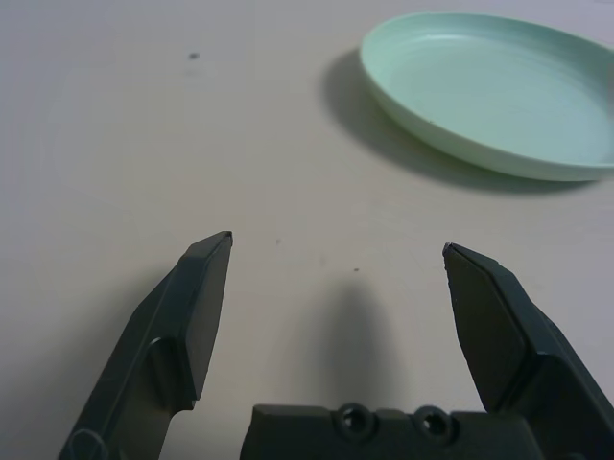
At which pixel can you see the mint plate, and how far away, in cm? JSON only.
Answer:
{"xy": [499, 90], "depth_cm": 25.8}

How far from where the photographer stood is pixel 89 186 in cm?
19.0

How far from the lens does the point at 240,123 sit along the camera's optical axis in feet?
0.75

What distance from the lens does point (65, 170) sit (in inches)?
7.64

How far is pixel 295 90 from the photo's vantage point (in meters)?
0.25

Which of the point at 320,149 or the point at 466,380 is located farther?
the point at 320,149

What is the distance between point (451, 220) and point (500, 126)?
0.09 m

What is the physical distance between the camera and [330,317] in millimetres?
153

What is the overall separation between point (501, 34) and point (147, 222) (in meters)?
0.29

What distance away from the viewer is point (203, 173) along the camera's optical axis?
20.0 centimetres

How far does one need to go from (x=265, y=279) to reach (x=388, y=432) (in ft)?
0.36

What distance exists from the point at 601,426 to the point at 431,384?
0.08 m

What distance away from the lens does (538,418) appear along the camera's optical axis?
0.263ft

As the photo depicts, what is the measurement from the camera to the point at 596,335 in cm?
15.4

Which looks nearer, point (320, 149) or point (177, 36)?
point (320, 149)

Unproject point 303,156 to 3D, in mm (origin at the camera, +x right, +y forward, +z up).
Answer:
(-1, 213, 42)

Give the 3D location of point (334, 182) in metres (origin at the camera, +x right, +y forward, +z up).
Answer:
(0.015, 0.201, 0.026)

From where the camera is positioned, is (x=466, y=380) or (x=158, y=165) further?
(x=158, y=165)
